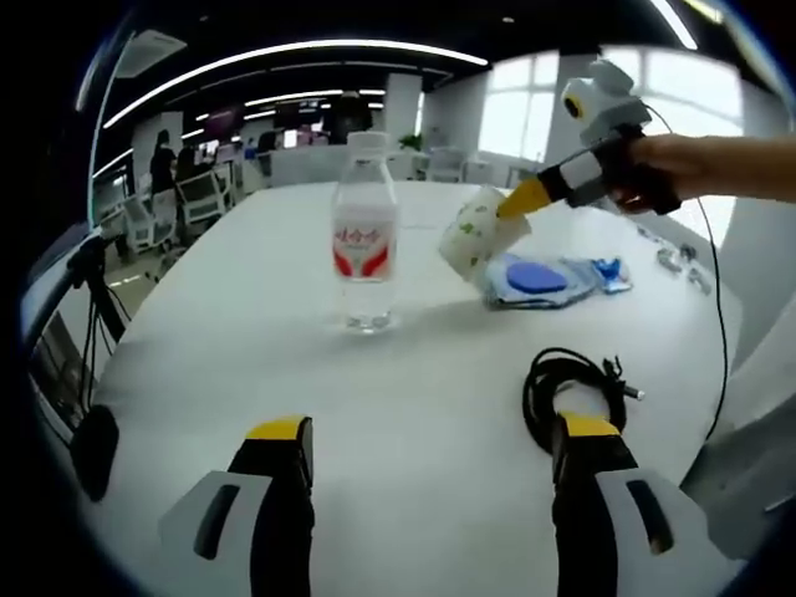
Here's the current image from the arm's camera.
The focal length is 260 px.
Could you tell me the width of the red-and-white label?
48 mm
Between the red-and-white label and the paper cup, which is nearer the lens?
the red-and-white label
